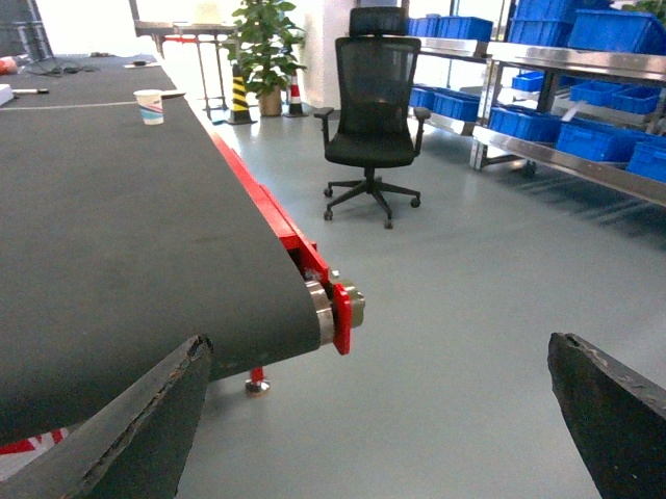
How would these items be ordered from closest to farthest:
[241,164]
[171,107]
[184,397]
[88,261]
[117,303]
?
1. [184,397]
2. [117,303]
3. [88,261]
4. [241,164]
5. [171,107]

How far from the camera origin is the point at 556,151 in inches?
98.58

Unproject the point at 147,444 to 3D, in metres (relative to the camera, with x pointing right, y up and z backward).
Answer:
(-0.033, -0.032, -0.072)

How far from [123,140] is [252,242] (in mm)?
674

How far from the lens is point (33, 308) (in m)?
0.467

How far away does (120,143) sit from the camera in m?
1.035

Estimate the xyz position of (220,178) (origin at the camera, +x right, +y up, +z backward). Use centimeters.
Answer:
(-24.0, 16.1, -83.7)

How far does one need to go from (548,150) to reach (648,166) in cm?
54.9

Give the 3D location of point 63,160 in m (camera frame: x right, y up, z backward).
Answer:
(-0.612, 0.218, -0.923)

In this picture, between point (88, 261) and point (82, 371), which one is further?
point (88, 261)

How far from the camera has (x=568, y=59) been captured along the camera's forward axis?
7.478 feet

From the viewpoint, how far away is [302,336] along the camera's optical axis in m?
0.495

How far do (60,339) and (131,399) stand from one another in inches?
17.07

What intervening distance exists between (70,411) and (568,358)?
460mm

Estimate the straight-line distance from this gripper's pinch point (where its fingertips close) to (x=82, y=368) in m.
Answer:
0.409

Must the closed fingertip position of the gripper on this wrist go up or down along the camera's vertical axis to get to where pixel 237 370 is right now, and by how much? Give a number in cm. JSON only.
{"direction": "down", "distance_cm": 10.5}

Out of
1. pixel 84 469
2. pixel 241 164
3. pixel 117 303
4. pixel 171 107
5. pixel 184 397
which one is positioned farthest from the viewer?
pixel 171 107

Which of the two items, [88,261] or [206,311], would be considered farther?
[88,261]

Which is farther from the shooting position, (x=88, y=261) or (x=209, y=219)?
(x=209, y=219)

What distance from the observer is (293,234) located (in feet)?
2.053

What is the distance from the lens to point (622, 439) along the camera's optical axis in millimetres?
78

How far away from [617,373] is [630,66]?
2565 mm

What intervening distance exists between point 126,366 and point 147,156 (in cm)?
67.1

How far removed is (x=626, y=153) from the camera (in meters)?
2.375

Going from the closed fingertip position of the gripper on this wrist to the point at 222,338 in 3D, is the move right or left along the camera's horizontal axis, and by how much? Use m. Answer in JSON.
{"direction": "left", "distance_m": 0.137}

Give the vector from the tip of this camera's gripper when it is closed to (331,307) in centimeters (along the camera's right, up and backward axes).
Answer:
(-2.0, -3.8, -42.6)

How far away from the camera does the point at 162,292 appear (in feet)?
1.632
